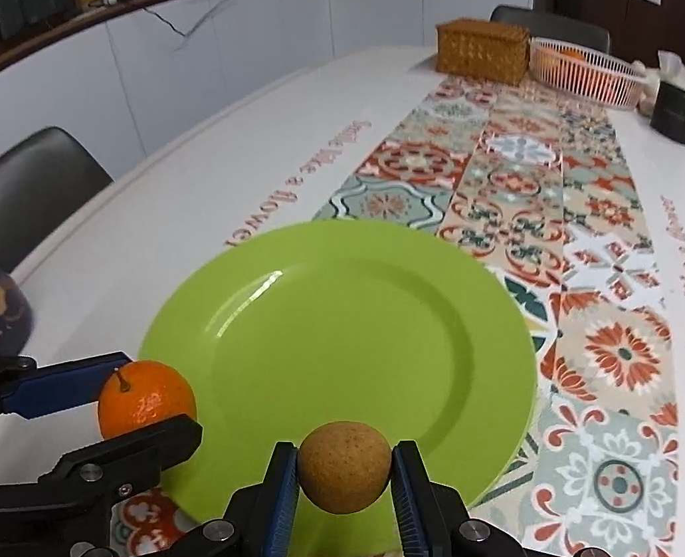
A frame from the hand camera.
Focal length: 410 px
The depth of pixel (564,44) is 71.9 cm.
Of pixel (42,397) and pixel (68,530), the more remote from the camera is pixel (42,397).
Pixel (153,417) has a depth from the camera of 13.2 cm.
